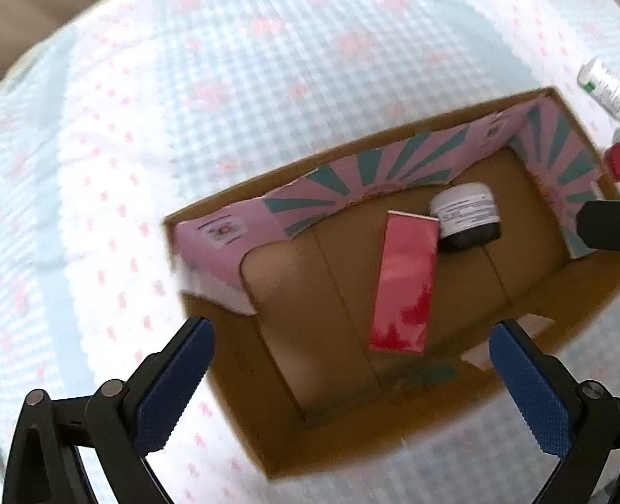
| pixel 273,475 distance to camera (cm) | 15.5 |
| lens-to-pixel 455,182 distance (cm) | 26.2 |
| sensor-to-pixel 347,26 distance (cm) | 30.5 |
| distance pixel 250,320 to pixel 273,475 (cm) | 12.1 |
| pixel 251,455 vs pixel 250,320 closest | pixel 251,455 |
